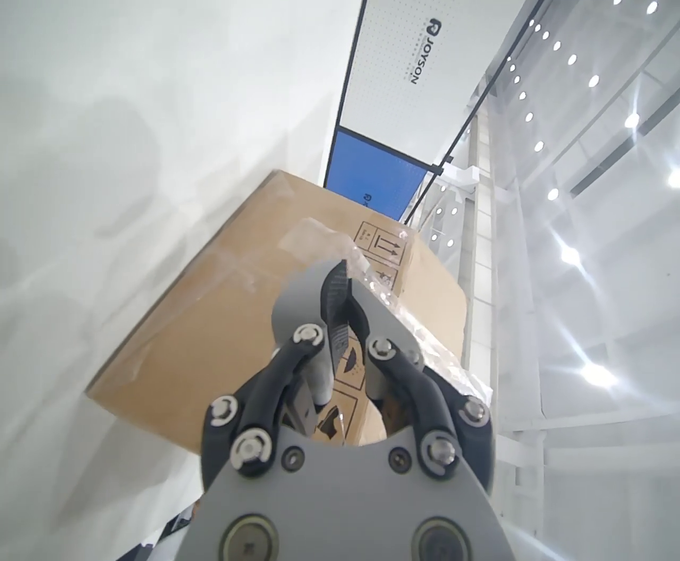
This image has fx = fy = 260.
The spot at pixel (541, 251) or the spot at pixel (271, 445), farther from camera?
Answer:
The spot at pixel (541, 251)
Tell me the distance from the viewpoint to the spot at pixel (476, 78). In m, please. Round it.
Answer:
1.7 meters
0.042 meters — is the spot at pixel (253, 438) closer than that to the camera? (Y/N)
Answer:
N
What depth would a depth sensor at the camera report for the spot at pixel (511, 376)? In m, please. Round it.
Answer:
5.3 meters
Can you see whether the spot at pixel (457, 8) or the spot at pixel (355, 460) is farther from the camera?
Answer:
The spot at pixel (457, 8)
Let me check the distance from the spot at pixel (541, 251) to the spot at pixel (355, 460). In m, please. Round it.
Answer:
7.0 meters
